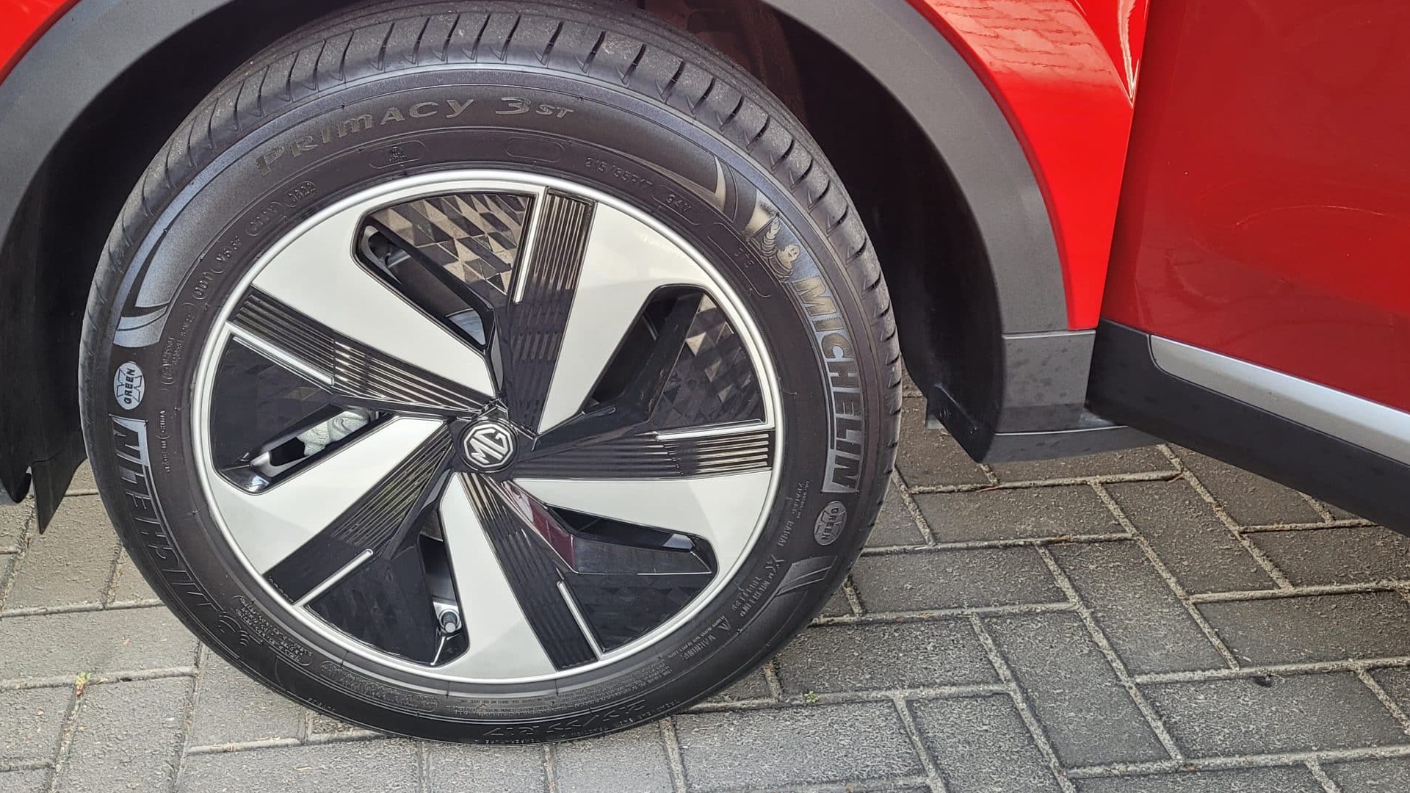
Along the viewing direction, how far away is the wheel rim lip? A rough figure will do. Reply in plain English.
The estimated depth of the wheel rim lip from the camera is 38 inches.
Check whether the distance from the camera to the point at 823,519 is below 17 inches. (yes/no)
no
Please give distance of the wheel spoke located at 366,305 from the tire located at 515,442. A rough figure will do. Reply in plain English.
The wheel spoke located at 366,305 and the tire located at 515,442 are 6 inches apart.
How far is the paving stone located at 1273,715 from where the picture was taken? A rough figure will do. Reply in plain English.
The paving stone located at 1273,715 sits 47 inches from the camera.
is the tire closer than 25 inches to the camera
(yes/no)
no
How far does the wheel spoke located at 366,305 lie from the point of view of this shot? A rough figure will do. Reply in plain English.
The z-distance from the camera to the wheel spoke located at 366,305 is 40 inches.
